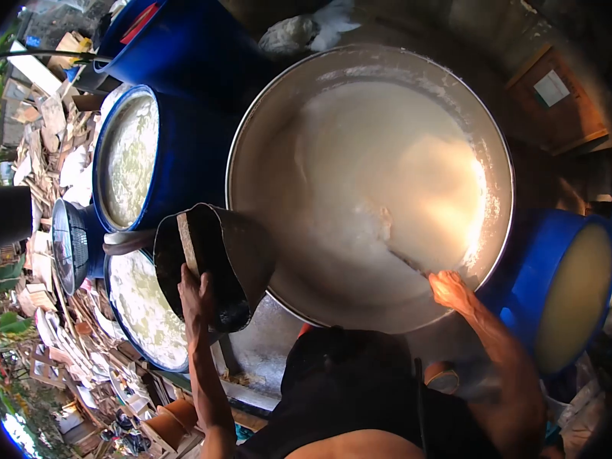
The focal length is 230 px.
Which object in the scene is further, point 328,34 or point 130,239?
point 328,34

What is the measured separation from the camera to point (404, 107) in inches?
25.89

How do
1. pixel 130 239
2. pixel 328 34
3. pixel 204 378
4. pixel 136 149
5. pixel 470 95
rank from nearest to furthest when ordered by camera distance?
pixel 204 378
pixel 470 95
pixel 130 239
pixel 136 149
pixel 328 34

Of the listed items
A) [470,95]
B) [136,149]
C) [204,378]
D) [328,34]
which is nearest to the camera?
[204,378]

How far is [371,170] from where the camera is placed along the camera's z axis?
0.717 m

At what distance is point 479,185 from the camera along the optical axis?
601mm

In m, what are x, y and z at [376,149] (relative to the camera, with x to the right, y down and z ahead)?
(0.231, -0.259, 0.705)

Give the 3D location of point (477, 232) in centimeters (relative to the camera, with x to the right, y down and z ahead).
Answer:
(56.3, 0.9, 61.7)

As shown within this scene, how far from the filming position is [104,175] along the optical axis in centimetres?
75.1

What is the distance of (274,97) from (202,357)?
0.677m

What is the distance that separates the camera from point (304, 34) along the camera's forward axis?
1074 mm

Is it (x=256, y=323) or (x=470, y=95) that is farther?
(x=256, y=323)

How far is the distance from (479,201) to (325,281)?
1.901ft

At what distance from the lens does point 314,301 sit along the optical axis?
661 millimetres

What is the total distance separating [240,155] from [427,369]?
5.336 feet

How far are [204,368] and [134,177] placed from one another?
0.699 metres

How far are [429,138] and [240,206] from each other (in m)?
0.644

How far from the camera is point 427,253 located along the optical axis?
679 millimetres

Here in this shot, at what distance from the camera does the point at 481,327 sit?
35.0cm

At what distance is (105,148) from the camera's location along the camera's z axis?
2.347ft

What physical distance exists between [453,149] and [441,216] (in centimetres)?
22.8

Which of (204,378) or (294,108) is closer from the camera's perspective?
(204,378)

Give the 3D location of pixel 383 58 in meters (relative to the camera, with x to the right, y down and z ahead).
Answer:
(0.225, -0.494, 0.512)
